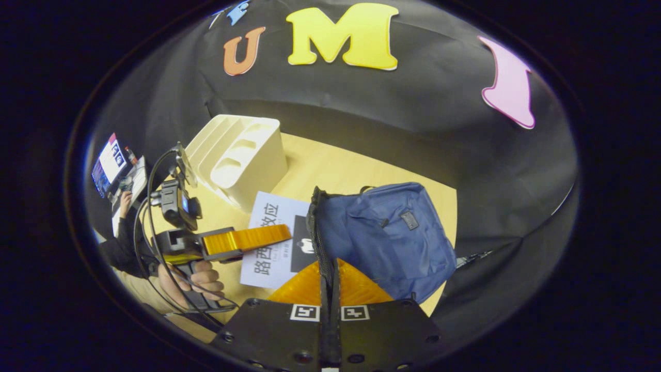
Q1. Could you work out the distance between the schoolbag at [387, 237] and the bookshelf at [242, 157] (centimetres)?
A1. ~40.6 centimetres.

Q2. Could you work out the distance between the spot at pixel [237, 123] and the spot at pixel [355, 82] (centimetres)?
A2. ~38.1 centimetres.

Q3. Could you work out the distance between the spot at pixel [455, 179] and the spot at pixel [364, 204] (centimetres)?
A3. ~33.0 centimetres.

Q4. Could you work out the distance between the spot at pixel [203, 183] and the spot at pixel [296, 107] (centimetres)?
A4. ~45.4 centimetres.

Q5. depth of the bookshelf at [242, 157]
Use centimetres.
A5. ~36.3 centimetres.

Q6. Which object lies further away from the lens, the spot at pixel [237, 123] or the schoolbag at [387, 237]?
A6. The spot at pixel [237, 123].

